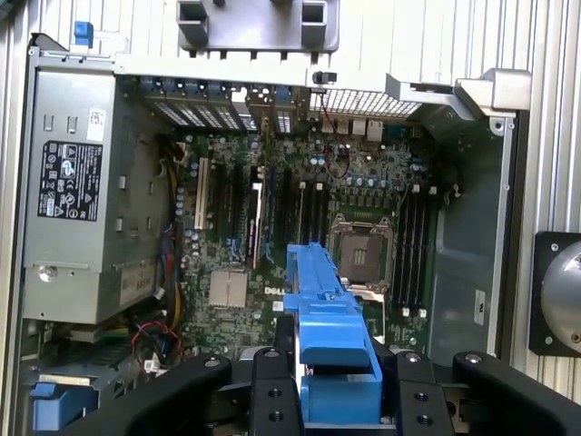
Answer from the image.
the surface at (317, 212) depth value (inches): 17.3
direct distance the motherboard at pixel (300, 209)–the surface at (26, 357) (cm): 30.4
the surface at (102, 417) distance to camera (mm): 84
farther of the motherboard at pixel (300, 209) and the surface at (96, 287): motherboard at pixel (300, 209)
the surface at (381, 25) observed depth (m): 0.460
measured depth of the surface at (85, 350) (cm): 35.4
